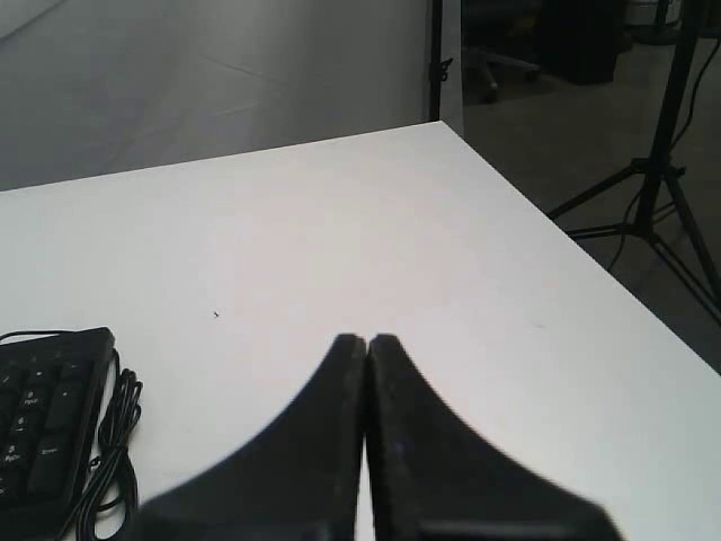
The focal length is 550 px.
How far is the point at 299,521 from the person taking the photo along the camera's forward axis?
0.166 ft

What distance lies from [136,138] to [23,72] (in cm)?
18.9

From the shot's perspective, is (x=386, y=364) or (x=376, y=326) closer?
(x=386, y=364)

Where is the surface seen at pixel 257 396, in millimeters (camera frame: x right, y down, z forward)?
(-60, 87, 327)

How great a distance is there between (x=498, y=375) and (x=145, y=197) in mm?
392

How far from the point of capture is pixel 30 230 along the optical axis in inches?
20.28

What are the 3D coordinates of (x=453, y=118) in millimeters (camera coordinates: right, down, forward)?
(191, -261, 1130)

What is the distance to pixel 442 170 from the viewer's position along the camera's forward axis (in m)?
0.559

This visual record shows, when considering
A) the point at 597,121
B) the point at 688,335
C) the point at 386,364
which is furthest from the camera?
the point at 597,121

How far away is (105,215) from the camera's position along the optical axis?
20.77 inches

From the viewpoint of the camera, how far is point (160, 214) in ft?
1.713

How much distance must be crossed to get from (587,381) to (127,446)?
257 mm

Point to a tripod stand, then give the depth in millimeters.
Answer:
[659, 192], 1237 millimeters

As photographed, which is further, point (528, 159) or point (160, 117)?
point (528, 159)

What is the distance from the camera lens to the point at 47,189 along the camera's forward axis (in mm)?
585

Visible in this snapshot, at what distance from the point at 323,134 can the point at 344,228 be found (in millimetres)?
612

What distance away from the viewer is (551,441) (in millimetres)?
287

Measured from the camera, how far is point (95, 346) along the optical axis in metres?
0.336
